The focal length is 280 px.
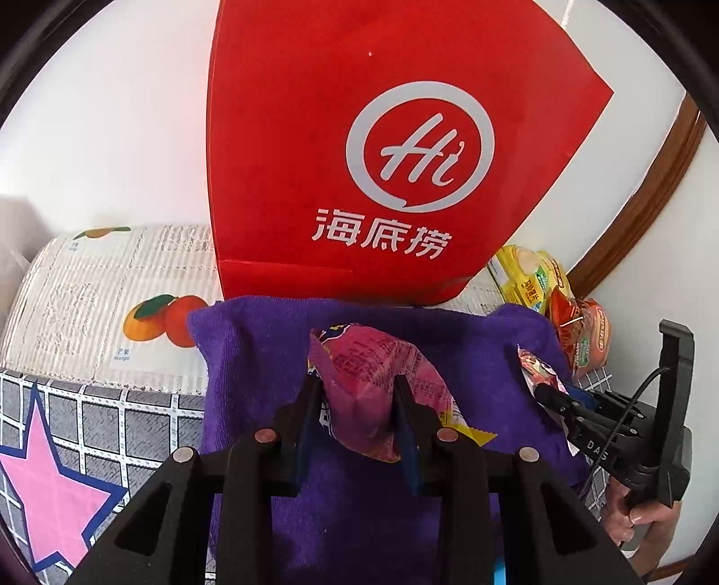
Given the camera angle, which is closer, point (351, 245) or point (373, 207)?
point (373, 207)

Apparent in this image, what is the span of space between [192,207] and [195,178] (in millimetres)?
35

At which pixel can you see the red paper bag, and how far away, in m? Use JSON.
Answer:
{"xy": [383, 148], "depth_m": 0.123}

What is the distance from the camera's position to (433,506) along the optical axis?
165 millimetres

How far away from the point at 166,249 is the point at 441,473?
289 mm

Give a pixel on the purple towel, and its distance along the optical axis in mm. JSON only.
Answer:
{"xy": [359, 517], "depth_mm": 150}

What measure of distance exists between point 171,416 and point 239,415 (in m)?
0.058

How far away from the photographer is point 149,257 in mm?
214

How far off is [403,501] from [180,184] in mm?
340

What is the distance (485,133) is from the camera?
0.114m

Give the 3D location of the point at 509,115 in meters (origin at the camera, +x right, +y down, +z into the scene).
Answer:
(0.084, -0.106, 0.103)

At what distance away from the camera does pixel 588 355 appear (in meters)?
0.271

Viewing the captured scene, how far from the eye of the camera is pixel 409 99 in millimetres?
99

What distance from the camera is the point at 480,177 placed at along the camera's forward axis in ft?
0.463

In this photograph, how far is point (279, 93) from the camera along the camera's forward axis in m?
0.091

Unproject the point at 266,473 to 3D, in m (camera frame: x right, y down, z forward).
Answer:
(-0.024, 0.044, 0.063)

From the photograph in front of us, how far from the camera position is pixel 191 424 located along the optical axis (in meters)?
0.152

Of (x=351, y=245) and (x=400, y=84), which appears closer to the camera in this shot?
(x=400, y=84)

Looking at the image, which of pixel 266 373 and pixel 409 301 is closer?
pixel 266 373
